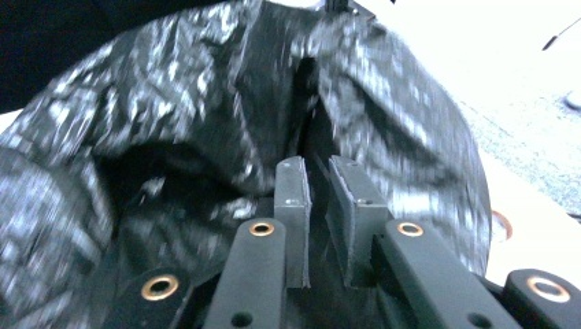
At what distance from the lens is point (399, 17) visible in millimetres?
1568

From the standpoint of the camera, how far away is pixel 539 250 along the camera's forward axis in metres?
0.372

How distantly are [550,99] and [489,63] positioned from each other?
287mm

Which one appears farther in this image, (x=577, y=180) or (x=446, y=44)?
(x=446, y=44)

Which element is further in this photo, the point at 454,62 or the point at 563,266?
the point at 454,62

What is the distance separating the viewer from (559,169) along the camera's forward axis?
110.4cm

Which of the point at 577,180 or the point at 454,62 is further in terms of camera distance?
the point at 454,62

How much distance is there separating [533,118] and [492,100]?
0.547 ft

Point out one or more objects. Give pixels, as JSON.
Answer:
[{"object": "black bag", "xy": [206, 137]}]

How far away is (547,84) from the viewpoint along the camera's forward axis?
130.6 cm

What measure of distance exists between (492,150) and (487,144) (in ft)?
0.094

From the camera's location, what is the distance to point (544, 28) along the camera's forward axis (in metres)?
1.372

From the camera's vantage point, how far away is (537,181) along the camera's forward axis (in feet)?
3.557

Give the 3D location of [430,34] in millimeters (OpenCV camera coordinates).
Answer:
(710, -651, 1492)

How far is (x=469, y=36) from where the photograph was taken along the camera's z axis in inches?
58.05

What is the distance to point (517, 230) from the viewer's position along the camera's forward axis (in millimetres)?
386

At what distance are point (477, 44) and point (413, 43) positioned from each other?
0.307 m

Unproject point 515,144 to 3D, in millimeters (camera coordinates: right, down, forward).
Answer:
(890, -77, 1164)
